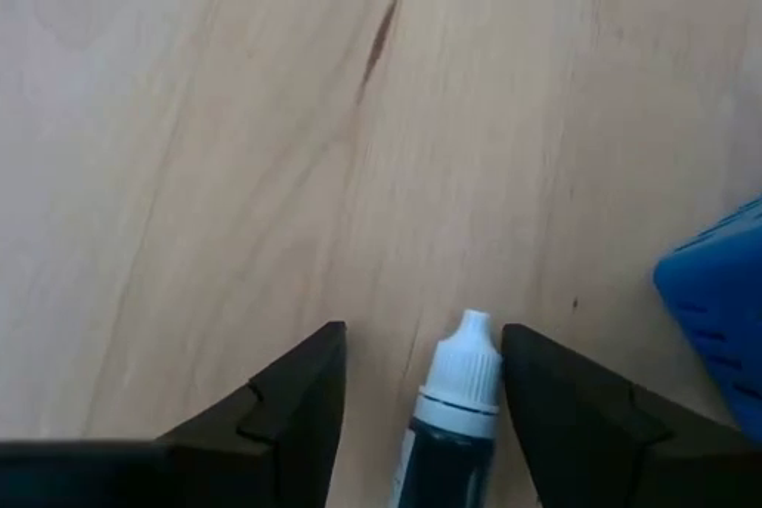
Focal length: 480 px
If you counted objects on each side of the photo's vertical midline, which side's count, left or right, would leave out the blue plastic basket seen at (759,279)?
left
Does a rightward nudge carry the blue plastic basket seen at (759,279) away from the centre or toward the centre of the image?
away from the centre
